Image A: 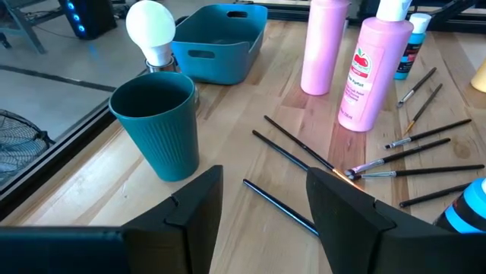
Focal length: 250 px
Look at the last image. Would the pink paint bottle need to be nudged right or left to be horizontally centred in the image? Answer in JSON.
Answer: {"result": "left"}
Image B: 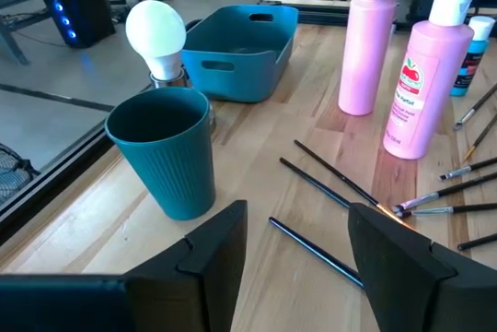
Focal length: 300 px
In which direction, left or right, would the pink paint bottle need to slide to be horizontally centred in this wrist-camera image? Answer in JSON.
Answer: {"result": "left"}
